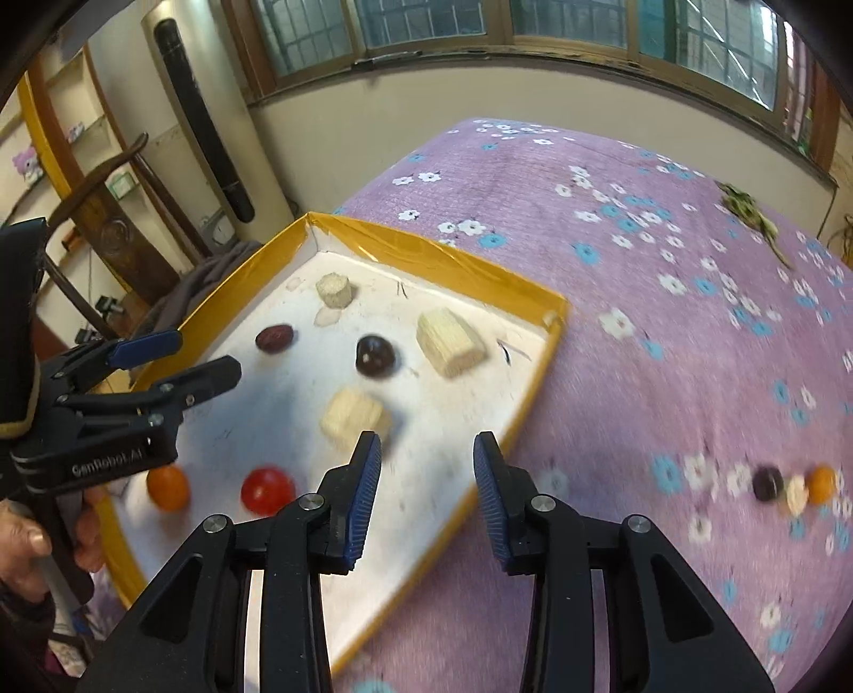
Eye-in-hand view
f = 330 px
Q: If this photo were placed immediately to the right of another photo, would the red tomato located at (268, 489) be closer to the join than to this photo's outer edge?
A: yes
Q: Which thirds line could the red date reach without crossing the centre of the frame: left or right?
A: left
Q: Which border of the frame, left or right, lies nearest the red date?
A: left
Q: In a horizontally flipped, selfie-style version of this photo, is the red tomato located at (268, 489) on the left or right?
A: right
